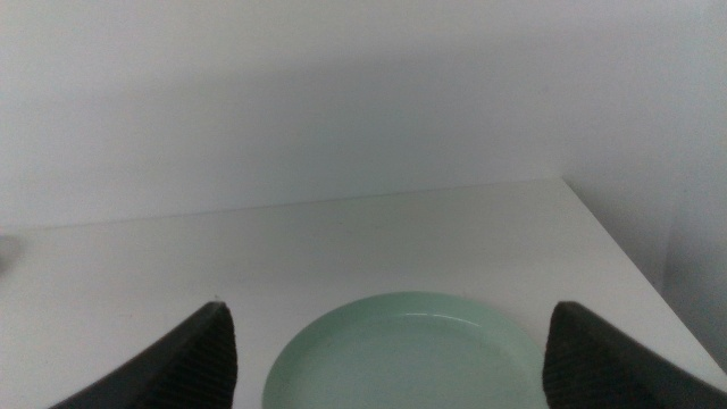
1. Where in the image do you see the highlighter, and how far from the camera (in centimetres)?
Can't see any highlighter.
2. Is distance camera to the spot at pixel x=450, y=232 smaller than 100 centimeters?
Yes.
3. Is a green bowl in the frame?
Yes.
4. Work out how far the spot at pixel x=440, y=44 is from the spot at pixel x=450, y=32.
~1.7 centimeters.
